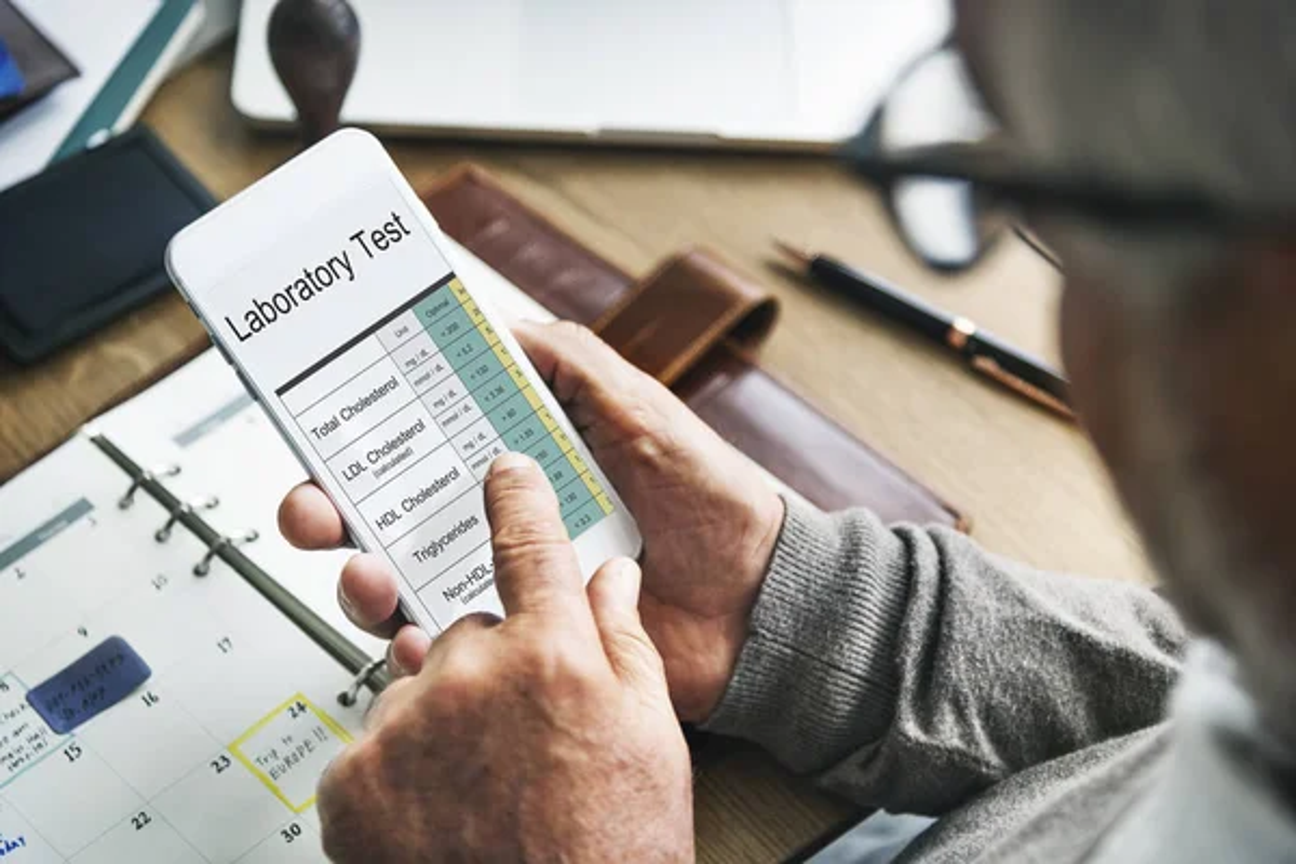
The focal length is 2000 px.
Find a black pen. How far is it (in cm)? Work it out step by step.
Position in the image: (945, 331)
Edge pixels: (776, 240), (1074, 413)
Apparent span = √((1074 - 776)² + (413 - 240)²) = 345 px
Physical span ≈ 11.8 cm
Distance = focal length × physical span / apparent span = 2000 × 11.8 / 345 = 68.4 cm
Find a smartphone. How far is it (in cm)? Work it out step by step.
Position in the image: (387, 372)
Edge pixels: (253, 186), (586, 575)
Apparent span = √((586 - 253)² + (575 - 186)²) = 512 px
Physical span ≈ 14.6 cm
Distance = focal length × physical span / apparent span = 2000 × 14.6 / 512 = 57.0 cm
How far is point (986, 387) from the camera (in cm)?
68.9
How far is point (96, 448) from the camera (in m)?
0.609
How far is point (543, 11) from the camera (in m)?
0.750
